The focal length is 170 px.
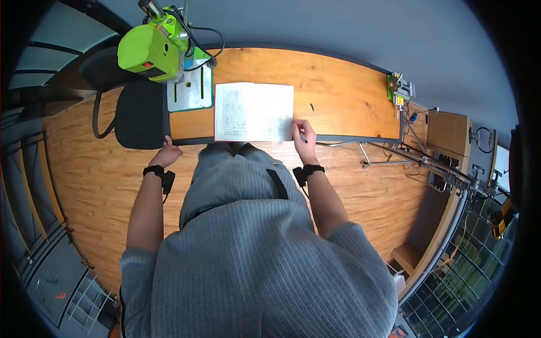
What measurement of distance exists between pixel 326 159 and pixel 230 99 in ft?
4.196

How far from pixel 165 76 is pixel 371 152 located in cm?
204.2

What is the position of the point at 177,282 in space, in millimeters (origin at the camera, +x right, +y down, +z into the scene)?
(-116, 160, 185)

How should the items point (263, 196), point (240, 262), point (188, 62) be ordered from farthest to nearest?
point (188, 62) → point (263, 196) → point (240, 262)

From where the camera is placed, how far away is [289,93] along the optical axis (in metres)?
0.583

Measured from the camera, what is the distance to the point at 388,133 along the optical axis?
734 mm

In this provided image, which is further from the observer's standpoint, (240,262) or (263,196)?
(263,196)

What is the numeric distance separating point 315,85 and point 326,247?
2.000 feet

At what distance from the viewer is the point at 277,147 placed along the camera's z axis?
1.582 m

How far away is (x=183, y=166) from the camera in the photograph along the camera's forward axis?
56.40 inches

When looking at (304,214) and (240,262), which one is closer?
(240,262)

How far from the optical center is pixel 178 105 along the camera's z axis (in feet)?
1.795

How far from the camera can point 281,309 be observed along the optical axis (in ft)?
0.517

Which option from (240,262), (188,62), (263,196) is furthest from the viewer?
(188,62)

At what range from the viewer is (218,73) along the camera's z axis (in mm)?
562

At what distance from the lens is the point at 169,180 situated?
0.476 m

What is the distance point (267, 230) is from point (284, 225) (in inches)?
1.12

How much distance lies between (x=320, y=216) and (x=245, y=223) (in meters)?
0.284

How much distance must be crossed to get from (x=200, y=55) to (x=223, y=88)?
164 millimetres

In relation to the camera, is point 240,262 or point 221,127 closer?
point 240,262

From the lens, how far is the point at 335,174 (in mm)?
1686

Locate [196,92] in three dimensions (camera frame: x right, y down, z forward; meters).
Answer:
(-0.222, -0.273, 0.541)

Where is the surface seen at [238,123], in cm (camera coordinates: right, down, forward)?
(-7.5, -16.0, 59.4)
